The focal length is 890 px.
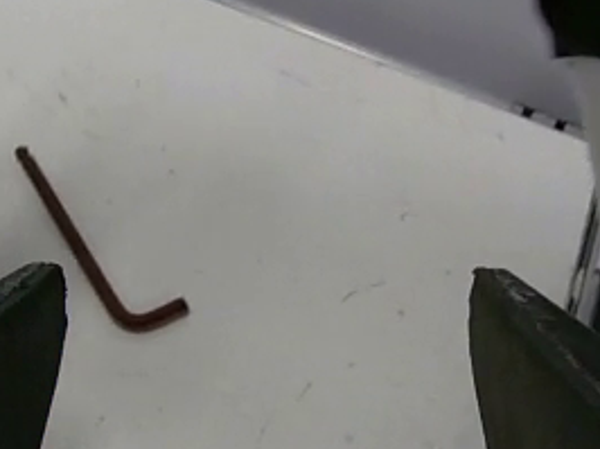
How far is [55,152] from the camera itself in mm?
650

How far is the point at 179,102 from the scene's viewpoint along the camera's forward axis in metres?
0.698

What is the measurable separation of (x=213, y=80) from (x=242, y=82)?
0.079ft

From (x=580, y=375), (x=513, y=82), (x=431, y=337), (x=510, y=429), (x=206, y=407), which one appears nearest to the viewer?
(x=580, y=375)

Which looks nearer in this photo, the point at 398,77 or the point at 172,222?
the point at 172,222

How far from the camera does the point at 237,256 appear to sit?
2.032 ft

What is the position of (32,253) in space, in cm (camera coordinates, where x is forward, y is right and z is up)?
(59.6, -18.0, -1.9)

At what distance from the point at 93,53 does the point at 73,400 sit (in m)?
0.307

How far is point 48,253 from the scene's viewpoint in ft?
1.959

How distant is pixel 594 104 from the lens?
353 mm

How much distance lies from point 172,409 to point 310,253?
15.0 cm

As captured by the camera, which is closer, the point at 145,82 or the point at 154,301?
the point at 154,301

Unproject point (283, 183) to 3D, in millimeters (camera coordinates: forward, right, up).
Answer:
(664, -13, 31)

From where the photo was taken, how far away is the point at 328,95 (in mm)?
725

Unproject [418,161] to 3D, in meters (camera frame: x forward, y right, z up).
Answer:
(0.696, 0.093, 0.050)

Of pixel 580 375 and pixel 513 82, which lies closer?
pixel 580 375

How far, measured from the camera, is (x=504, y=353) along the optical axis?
126 mm

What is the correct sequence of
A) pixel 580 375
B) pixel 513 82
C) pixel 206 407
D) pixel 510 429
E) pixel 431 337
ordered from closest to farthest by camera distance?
1. pixel 580 375
2. pixel 510 429
3. pixel 206 407
4. pixel 431 337
5. pixel 513 82

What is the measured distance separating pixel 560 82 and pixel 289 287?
32.7 cm

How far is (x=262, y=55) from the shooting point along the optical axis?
0.745 metres

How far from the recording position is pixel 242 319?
23.19 inches

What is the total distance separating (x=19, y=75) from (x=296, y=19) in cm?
26.8

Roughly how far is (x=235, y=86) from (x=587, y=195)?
0.963 feet
